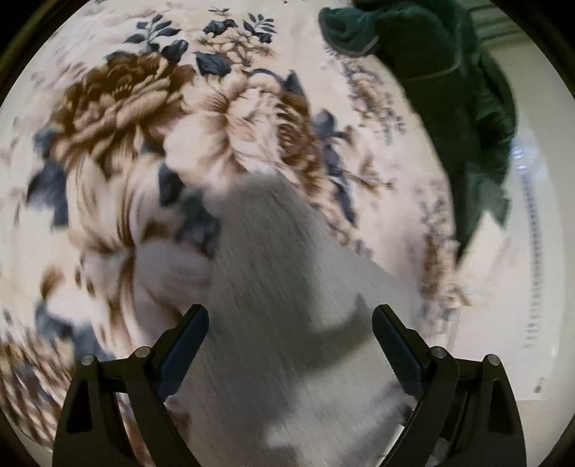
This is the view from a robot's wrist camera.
Say the depth of the point at (162,273). Give it in inches. Use a full sentence.
From the lens, the point at (162,273) is about 5.3 inches away.
The point at (373,249) is less than 20 inches from camera, true? Return a boolean.
true
How far off is the point at (162,273) from the point at (373,249), in inches? Use a full sentence.
The distance of the point at (373,249) from the point at (162,273) is about 9.2 inches.
Distance of the point at (423,225) from the lens, in inches? Use a full sentence.
The point at (423,225) lies at roughly 14.4 inches from the camera.
